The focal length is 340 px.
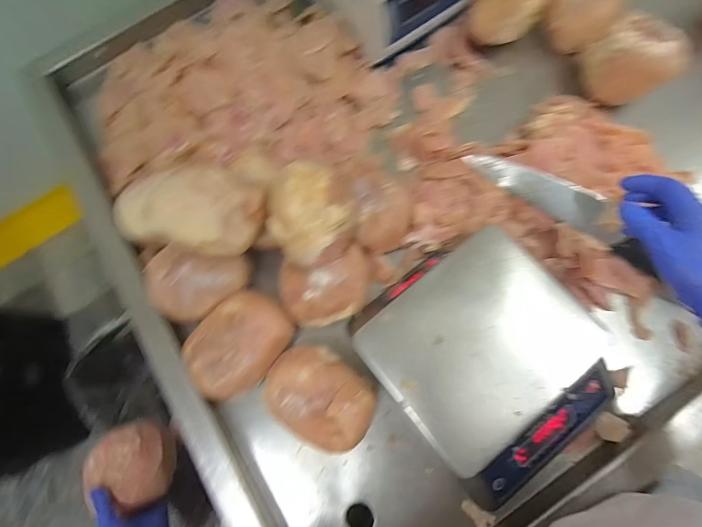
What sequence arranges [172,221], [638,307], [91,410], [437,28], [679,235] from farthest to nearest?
[91,410]
[437,28]
[638,307]
[172,221]
[679,235]

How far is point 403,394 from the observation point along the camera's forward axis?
1.221 feet

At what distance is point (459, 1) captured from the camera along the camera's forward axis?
61.2cm

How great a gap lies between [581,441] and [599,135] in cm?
42.3

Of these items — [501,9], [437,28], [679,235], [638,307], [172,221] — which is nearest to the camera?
[679,235]

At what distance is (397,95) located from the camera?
2.071 ft

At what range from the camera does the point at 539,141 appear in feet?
1.728

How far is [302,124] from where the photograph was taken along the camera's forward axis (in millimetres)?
546

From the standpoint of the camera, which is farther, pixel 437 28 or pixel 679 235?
pixel 437 28

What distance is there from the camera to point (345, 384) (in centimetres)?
40.7

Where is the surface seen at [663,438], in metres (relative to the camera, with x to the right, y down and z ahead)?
(0.368, 0.206, 0.406)

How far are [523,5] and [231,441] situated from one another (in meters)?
0.791

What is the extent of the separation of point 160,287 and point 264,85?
32.2cm

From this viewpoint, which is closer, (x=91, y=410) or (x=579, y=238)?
(x=579, y=238)

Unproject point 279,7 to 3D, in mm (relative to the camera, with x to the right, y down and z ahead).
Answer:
(-138, -494, 666)

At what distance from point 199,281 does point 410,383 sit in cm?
30.6

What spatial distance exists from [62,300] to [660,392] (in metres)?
1.873

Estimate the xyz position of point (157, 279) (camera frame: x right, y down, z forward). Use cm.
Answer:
(-25.7, 2.1, 45.8)

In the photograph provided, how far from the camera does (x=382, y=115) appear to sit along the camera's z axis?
2.032ft

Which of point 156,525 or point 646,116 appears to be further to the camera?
point 646,116

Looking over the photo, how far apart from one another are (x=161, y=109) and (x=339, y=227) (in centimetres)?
33.9

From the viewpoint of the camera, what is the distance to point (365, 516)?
438 mm

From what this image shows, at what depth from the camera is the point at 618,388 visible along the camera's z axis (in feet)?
1.486
